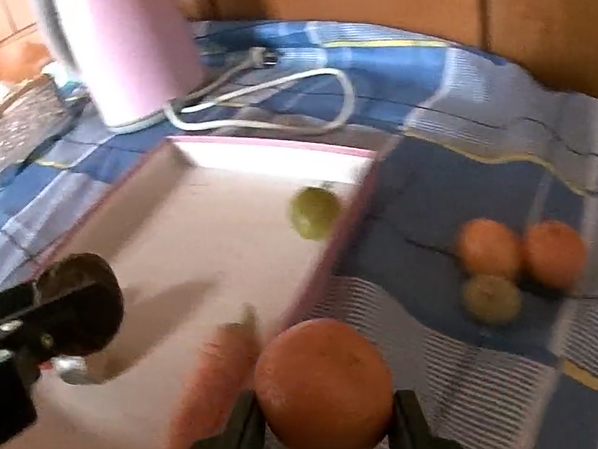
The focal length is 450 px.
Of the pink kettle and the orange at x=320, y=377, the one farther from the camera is the pink kettle.
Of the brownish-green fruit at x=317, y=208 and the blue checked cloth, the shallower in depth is the brownish-green fruit.
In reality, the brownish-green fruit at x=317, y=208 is 3.0 cm wide.
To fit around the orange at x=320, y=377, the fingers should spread 3.4 cm.
